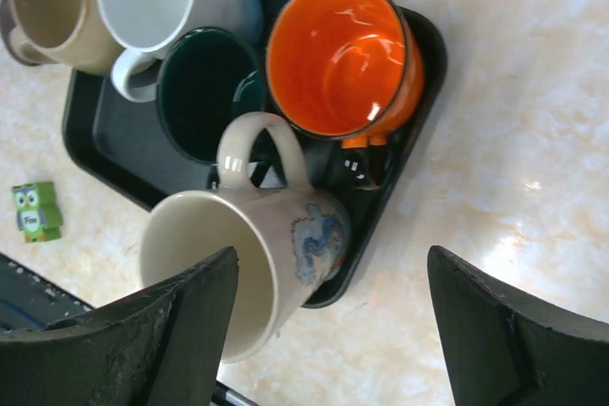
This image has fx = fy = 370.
Query: If you stood behind the camera looking the way it points, which hand would be on the side of the white cup at (145, 23): right or left?
Result: left
Query: Would moving the orange cup at (345, 68) a bit to the left, as the camera sees it, bring it sideways closer to the dark green cup at (211, 79)?
Result: yes
Query: Which should a helper touch first if told to work through the objects from left to right in this photo, the orange cup at (345, 68) or the white cup at (145, 23)?
Result: the white cup
